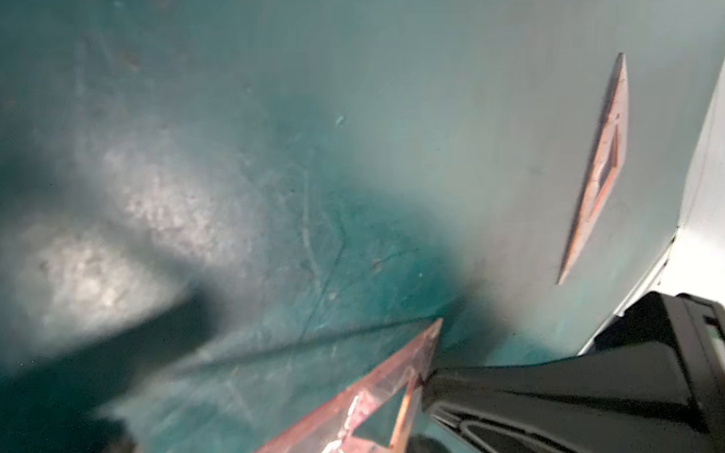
Say the depth of the point at (x=91, y=359). In cm, please.
=> Around 7.9 centimetres
Is the point at (x=306, y=35) more remote from the camera than the point at (x=483, y=22)? Yes or no?
=> No
For the point at (x=301, y=240) and the point at (x=668, y=353), which is farther from the camera?
=> The point at (x=668, y=353)
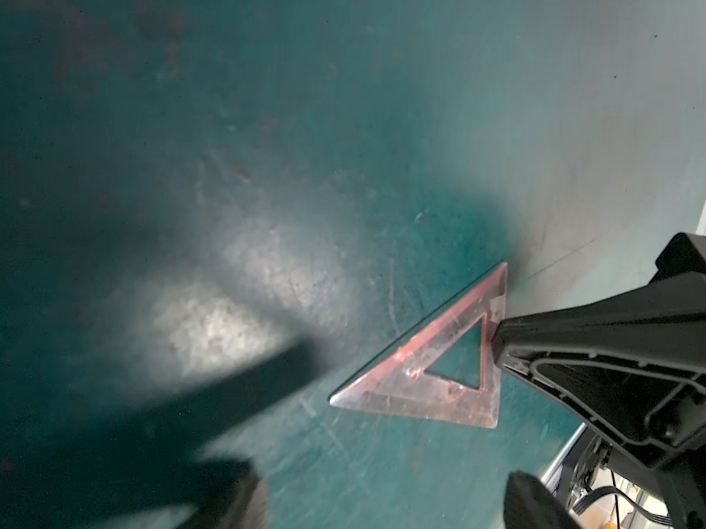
Say the depth of the point at (x=700, y=417). In cm, please.
=> Around 12.6 centimetres
Is the point at (x=552, y=134) more remote from the camera than the point at (x=593, y=343)? Yes or no?
=> Yes
For the point at (x=351, y=167) and the point at (x=703, y=377), which is farther from the camera?
=> The point at (x=703, y=377)
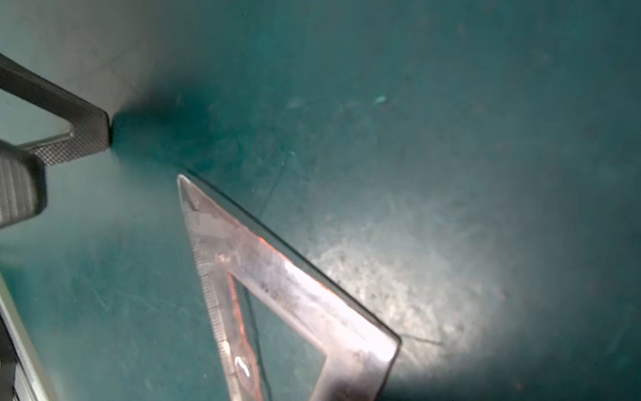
Say the depth of the point at (x=358, y=192). In cm, please.
=> Around 9.6 centimetres
Is the point at (x=330, y=28) more remote from the camera than the point at (x=57, y=359)? Yes or no?
=> No
For the point at (x=110, y=38) and the point at (x=596, y=375), which is farther from the camera?
=> The point at (x=110, y=38)
